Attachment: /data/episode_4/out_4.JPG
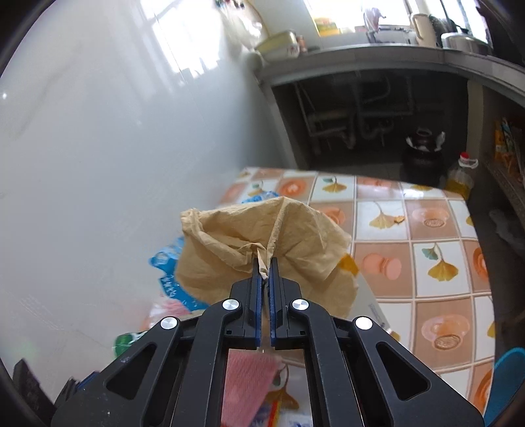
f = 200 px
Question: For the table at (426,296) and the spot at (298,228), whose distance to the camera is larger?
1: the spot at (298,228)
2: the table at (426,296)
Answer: 2

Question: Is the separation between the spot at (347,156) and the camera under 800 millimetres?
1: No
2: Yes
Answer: 1

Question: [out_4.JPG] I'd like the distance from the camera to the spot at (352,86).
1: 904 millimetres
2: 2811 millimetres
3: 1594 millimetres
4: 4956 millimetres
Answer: 1

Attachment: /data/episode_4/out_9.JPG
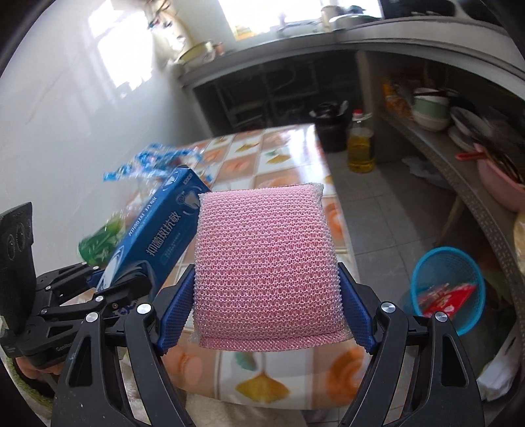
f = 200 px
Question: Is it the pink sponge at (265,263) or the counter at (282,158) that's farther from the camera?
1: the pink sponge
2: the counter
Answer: 2

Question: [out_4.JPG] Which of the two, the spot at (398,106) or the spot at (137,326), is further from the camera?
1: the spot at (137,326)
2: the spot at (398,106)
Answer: 2

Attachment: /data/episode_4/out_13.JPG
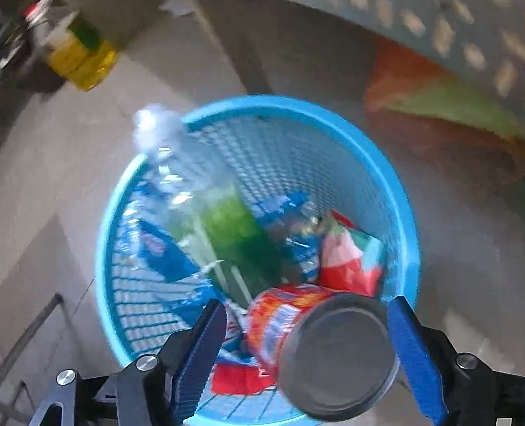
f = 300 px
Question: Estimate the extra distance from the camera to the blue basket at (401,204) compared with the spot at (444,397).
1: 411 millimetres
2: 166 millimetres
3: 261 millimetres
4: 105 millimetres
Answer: 4

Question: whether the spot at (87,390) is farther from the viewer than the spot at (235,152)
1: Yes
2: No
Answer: 2

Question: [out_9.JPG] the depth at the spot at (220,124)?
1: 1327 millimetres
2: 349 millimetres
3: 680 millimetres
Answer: 1

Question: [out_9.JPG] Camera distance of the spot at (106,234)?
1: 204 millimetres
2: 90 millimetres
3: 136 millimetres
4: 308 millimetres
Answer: 4

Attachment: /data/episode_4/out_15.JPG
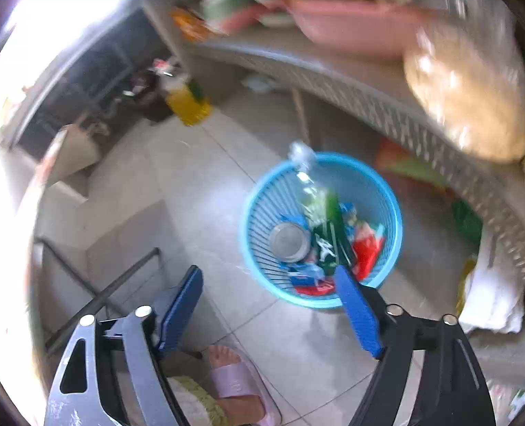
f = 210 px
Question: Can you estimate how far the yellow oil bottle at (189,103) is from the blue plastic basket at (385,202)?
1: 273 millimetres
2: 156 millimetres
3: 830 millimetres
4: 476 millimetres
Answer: 3

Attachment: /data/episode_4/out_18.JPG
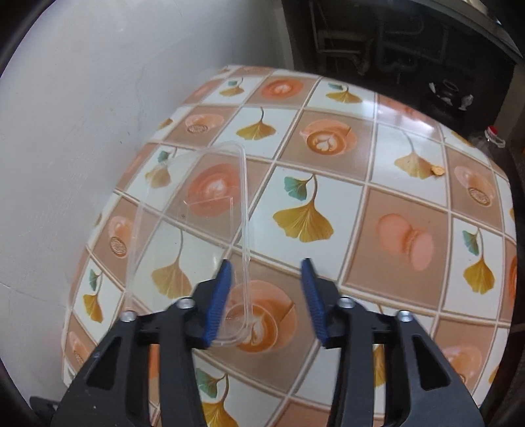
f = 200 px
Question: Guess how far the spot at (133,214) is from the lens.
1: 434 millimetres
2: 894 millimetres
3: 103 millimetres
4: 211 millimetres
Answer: 4

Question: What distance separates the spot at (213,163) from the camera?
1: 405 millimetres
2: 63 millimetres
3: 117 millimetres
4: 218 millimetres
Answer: 4

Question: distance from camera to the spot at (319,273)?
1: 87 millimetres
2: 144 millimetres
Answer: 2

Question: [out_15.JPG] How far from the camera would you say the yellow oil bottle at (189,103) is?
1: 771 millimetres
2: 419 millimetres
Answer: 1

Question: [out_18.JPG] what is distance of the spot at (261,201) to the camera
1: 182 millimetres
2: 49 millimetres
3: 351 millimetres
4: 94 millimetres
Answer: 1

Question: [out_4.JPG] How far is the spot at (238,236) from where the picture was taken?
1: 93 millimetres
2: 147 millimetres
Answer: 2

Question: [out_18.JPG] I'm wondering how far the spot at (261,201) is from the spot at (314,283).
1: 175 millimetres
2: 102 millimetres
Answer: 2

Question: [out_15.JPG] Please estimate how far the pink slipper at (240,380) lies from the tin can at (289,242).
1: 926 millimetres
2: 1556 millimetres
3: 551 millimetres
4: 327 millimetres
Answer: 4

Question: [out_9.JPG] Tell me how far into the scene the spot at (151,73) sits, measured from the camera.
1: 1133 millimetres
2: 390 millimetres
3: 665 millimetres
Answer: 3

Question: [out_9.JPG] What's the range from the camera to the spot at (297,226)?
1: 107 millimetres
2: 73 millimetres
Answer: 1

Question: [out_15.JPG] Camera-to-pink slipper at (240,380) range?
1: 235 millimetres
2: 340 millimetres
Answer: 2

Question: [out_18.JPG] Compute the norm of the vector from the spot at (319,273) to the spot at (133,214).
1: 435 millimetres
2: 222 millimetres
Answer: 2

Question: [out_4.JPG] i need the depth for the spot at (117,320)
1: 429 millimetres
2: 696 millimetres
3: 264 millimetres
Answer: 3

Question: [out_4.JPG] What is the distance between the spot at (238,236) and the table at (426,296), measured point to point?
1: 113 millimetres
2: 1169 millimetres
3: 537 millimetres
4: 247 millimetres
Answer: 4

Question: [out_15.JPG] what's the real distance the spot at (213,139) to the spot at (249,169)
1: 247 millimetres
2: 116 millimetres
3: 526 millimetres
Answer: 1

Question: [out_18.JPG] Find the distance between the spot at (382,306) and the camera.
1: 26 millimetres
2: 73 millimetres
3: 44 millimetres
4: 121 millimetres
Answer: 4

